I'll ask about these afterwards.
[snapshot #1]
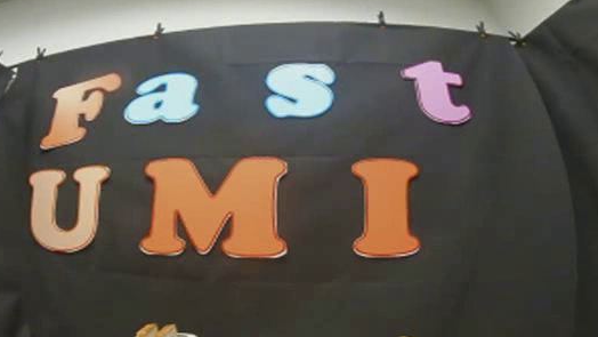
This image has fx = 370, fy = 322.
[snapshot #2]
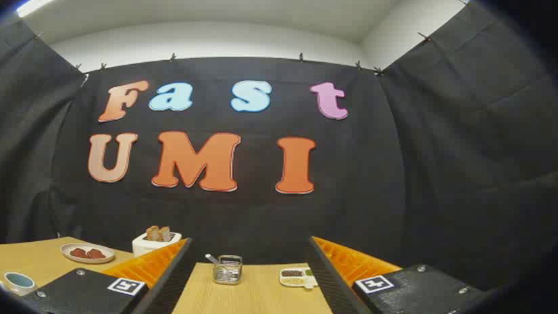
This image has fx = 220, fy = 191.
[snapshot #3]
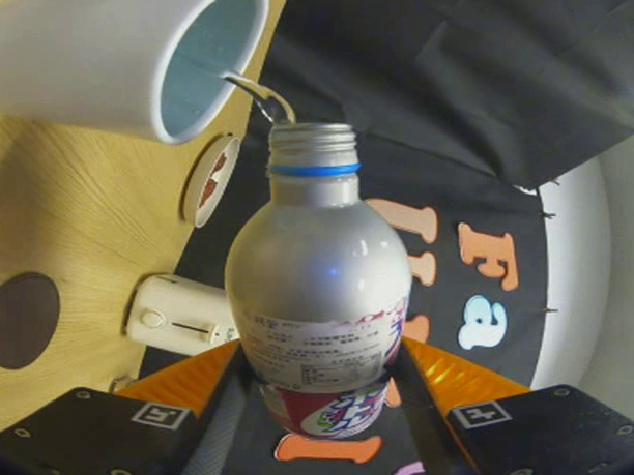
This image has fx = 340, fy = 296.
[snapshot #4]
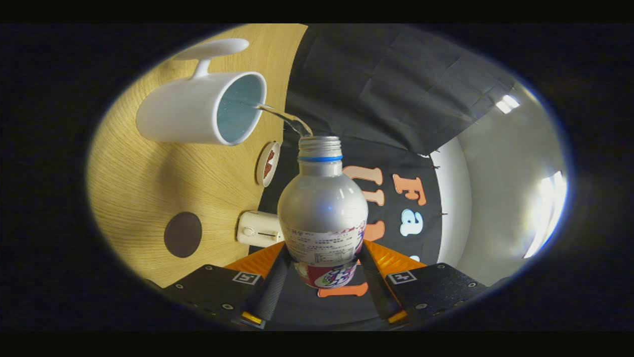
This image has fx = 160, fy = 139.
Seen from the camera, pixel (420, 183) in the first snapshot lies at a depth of 90.0 cm.
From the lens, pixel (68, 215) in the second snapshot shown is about 71.0 cm away.
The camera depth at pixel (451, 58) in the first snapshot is 101.6 cm.
